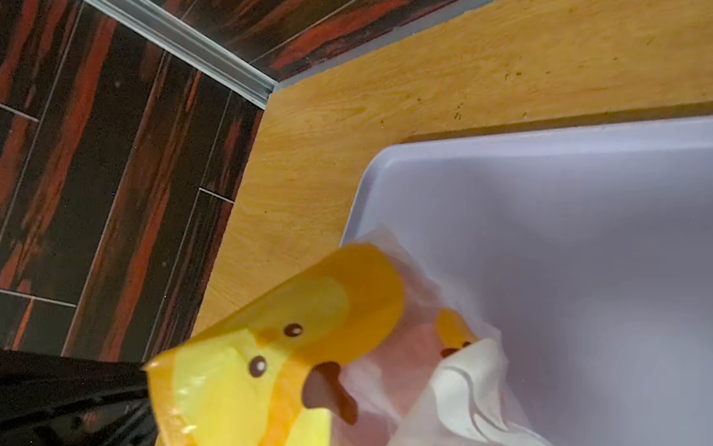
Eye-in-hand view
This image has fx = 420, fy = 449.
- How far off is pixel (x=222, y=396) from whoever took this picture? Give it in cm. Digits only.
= 14
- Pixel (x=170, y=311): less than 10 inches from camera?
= nope
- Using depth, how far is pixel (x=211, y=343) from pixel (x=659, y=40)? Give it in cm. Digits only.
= 27
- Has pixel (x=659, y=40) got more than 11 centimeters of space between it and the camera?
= yep
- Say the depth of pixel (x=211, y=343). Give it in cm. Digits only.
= 15
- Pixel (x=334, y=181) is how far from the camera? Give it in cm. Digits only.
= 46
